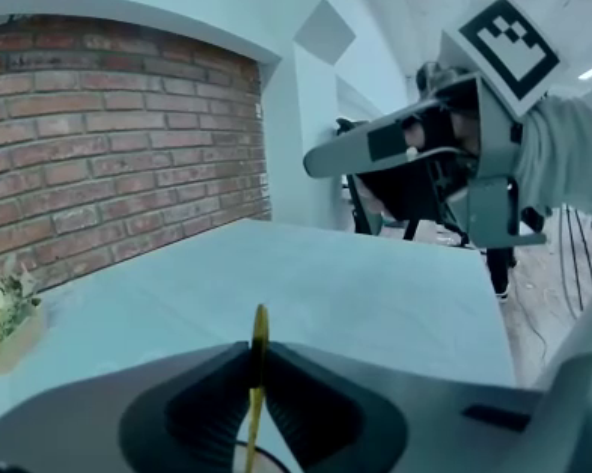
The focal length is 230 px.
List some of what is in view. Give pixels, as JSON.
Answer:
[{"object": "thin yellow spoon", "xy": [259, 333]}]

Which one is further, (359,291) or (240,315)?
(359,291)

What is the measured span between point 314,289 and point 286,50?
946 mm

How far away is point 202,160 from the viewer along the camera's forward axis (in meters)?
0.71

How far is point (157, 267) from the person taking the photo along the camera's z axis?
0.50m

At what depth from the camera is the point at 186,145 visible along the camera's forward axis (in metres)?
0.65

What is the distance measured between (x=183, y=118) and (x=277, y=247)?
0.52 meters

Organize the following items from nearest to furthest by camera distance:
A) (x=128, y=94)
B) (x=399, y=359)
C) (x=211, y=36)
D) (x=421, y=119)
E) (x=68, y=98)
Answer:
(x=421, y=119)
(x=399, y=359)
(x=68, y=98)
(x=128, y=94)
(x=211, y=36)

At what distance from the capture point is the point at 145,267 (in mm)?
491

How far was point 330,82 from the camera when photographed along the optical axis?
1.04 metres

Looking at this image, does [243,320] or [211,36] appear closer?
[243,320]

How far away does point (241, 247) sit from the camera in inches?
24.27

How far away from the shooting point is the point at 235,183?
86.4 centimetres

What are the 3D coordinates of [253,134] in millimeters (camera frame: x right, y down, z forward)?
(-175, -443, 918)

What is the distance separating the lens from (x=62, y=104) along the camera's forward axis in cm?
31.7

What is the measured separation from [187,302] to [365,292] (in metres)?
0.32

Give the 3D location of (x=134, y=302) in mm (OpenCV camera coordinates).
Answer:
(-301, 128, 356)

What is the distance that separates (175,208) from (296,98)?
25.62 inches
